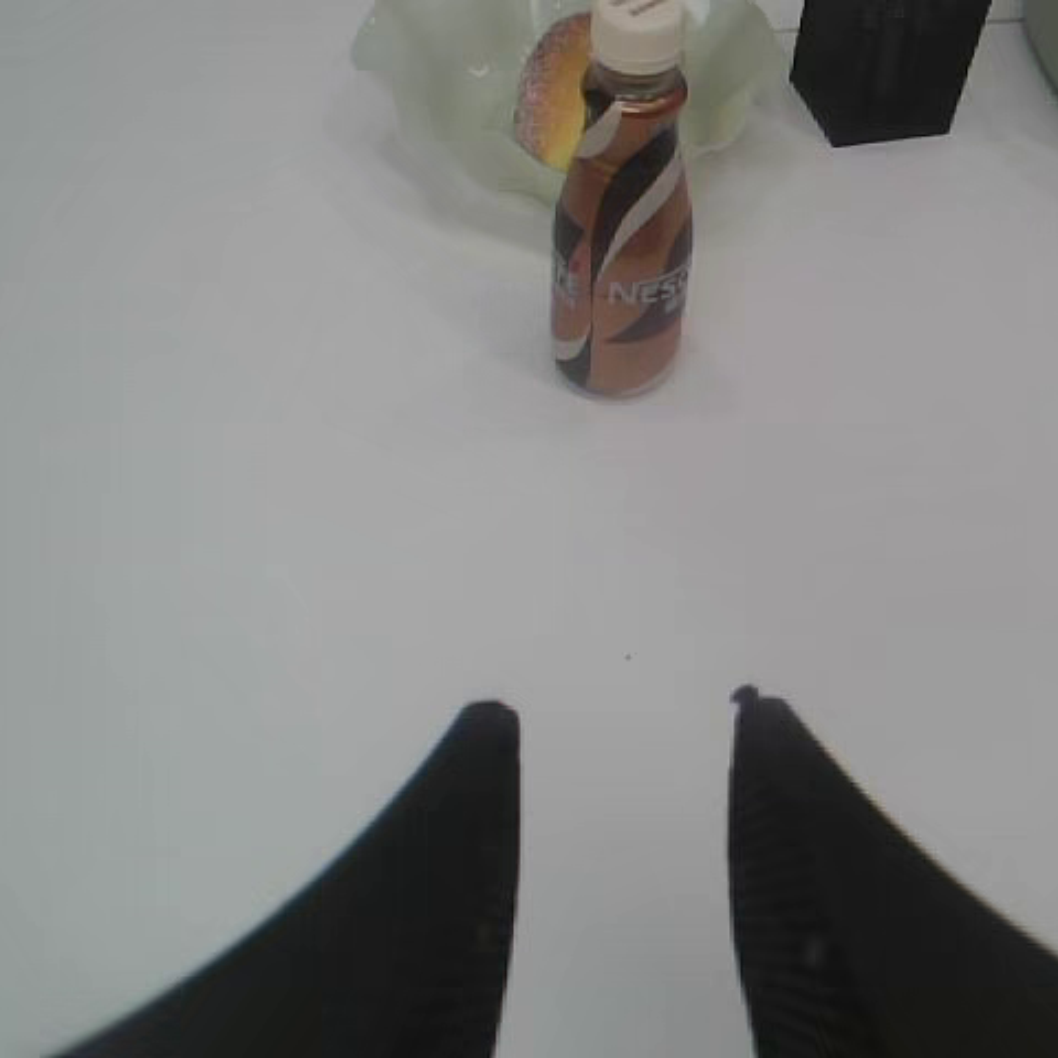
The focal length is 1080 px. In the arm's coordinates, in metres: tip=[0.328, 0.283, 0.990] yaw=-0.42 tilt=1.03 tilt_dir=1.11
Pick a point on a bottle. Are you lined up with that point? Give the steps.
Bottle: at (627, 208)
Where the gripper would land if lowered vertically: below the image
Error right in the image ≈ 0.013 m
Error up in the image ≈ 0.284 m
Image right, in the arm's axes = (cos(yaw), sin(yaw)) = (cos(-0.42), sin(-0.42)) = (0.913, -0.408)
Image up, in the arm's axes = (-sin(yaw), cos(yaw)) = (0.408, 0.913)
Move = error right * image right + error up * image up = 0.013 * (0.913, -0.408) + 0.284 * (0.408, 0.913) = (0.128, 0.254) m
Target = tip + move = (0.328, 0.283) + (0.128, 0.254) = (0.456, 0.537) m
Distance to move = sqrt(0.128^2 + 0.254^2) = 0.284 m
Lined up (within 0.02 m)? 0.284 >= 0.02, so no
